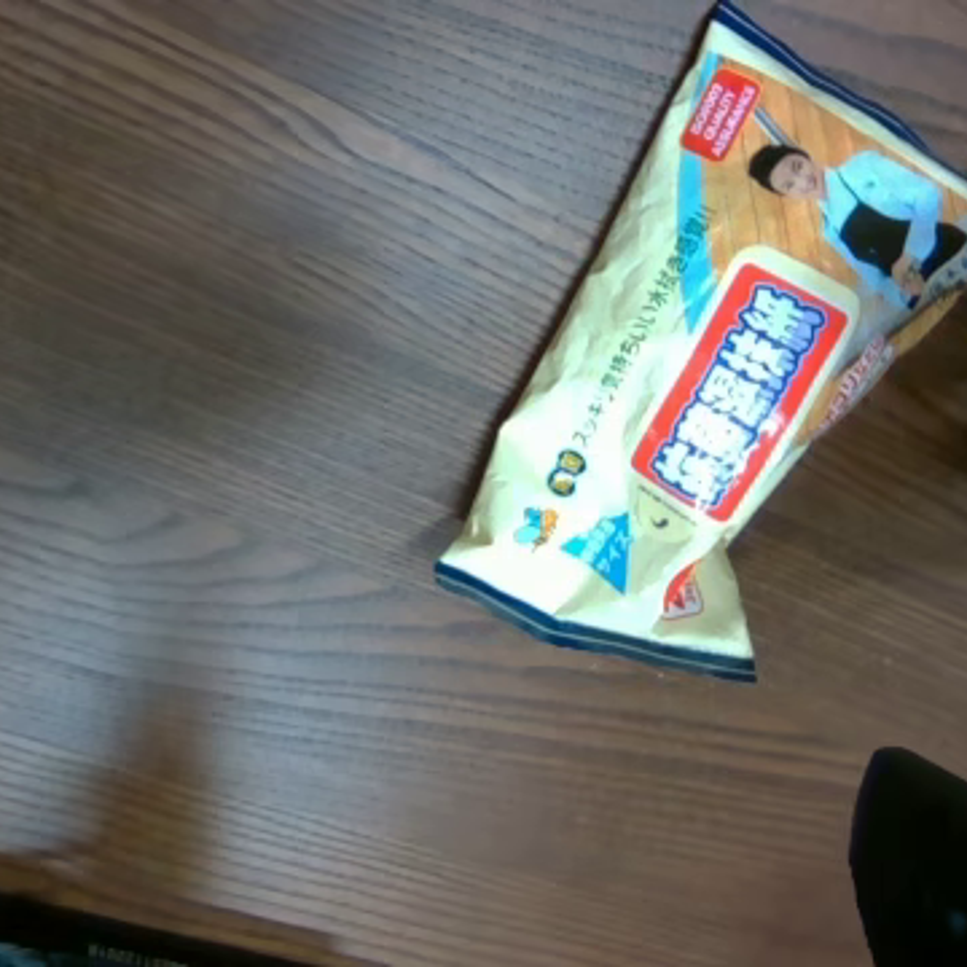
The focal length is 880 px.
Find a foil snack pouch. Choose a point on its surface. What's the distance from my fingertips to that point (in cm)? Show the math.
Where the fingertips would meet: at (380, 794), depth ≈ 9.5 cm
Foil snack pouch: at (799, 243), depth ≈ 32.1 cm
Forward = object depth − fingertip depth = 32.1 − 9.5 = 22.6 cm
Right of the fingertips ≈ 15.2 cm
Down from the fingertips ≈ -12.3 cm
Distance = √(forward² + right² + down²) = √(22.6² + 15.2² + (-12.3)²) = 29.9 cm
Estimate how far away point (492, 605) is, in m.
0.35
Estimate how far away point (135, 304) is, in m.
0.32
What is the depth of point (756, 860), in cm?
43.9
